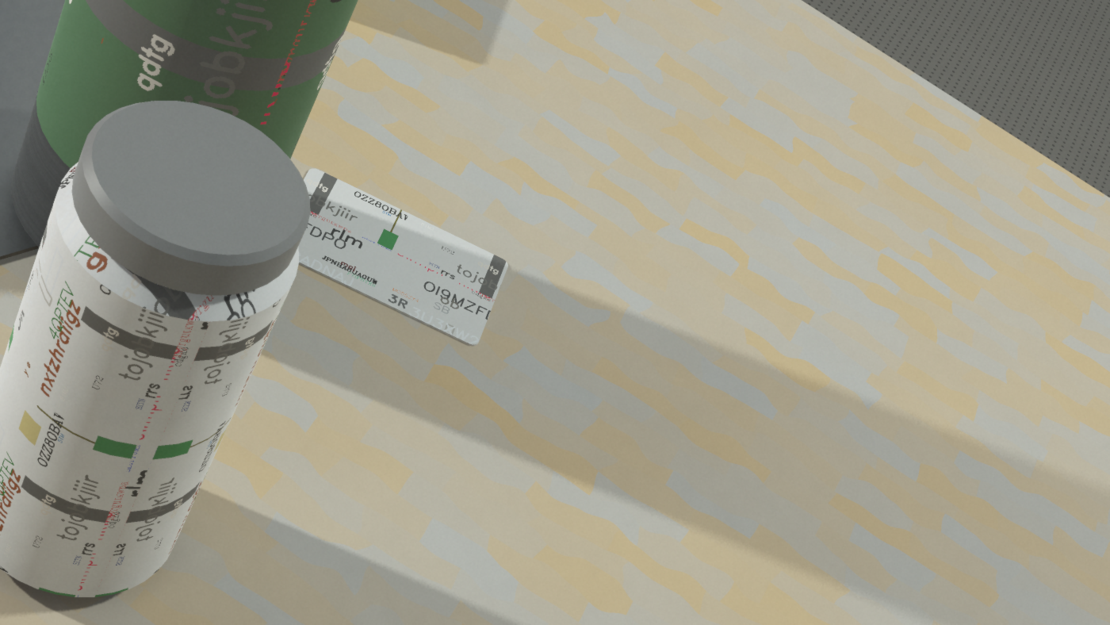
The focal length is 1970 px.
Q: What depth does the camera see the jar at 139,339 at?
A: Approx. 50.7 cm.
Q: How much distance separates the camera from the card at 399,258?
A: Approx. 74.9 cm.
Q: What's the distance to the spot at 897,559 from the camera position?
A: Approx. 74.7 cm.
